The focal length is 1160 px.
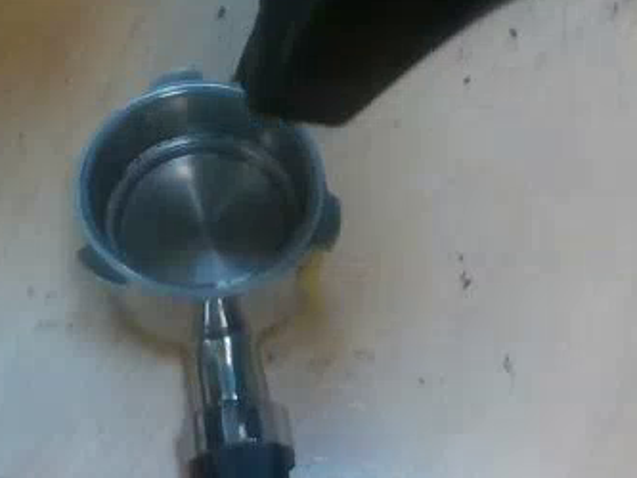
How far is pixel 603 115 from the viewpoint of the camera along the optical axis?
0.34m

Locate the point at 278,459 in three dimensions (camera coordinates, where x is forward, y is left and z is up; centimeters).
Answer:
(26.9, 0.9, -5.2)

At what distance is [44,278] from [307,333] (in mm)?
71

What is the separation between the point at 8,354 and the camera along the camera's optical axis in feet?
0.97

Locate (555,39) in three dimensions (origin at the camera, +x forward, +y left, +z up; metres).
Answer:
(0.348, -0.069, 0.058)

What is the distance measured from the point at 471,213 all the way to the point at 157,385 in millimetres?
99

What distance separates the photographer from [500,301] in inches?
12.35

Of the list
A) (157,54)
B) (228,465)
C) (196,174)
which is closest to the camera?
(228,465)

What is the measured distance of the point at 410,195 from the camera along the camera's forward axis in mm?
324

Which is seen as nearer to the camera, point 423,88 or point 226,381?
point 226,381

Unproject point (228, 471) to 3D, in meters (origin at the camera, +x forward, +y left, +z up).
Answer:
(0.263, 0.021, -0.053)

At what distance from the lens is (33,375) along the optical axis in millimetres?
294

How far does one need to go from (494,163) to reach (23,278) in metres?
0.13

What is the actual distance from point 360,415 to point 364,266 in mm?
42

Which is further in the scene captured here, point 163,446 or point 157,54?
point 157,54

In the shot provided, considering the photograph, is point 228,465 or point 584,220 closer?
point 228,465

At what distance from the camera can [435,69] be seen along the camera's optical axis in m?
0.34

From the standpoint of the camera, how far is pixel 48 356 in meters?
0.30

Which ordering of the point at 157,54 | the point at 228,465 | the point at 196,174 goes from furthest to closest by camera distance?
the point at 157,54, the point at 196,174, the point at 228,465

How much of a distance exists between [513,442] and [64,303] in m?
0.12

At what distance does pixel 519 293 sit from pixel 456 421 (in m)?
0.04

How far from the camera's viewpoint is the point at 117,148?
28.4 cm

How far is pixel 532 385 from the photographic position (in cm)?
30.5
